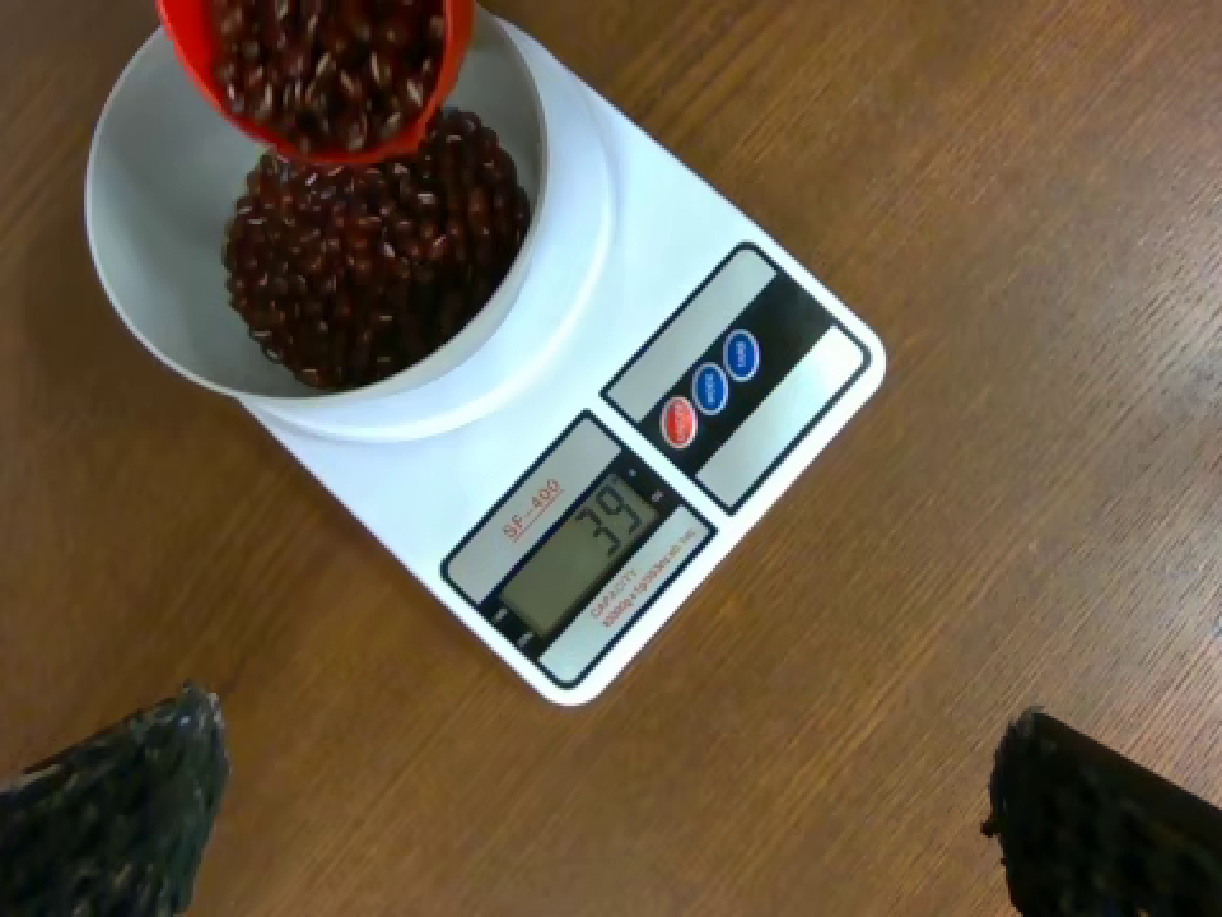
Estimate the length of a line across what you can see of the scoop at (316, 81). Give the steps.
Actual size ~ 5.1 cm
Edge pixels: (194, 81), (454, 81)
Apparent size = 454 - 194 = 260 px
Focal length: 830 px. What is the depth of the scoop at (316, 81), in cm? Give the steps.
Distance = focal length * actual size / apparent size = 830 * 5.1 / 260 = 16.3 cm
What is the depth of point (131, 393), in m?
0.294
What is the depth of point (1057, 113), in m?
0.281
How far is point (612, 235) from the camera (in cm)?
25.9
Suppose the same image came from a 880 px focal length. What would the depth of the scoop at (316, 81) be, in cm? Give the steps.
Distance = focal length * actual size / apparent size = 880 * 5.1 / 260 = 17.3 cm
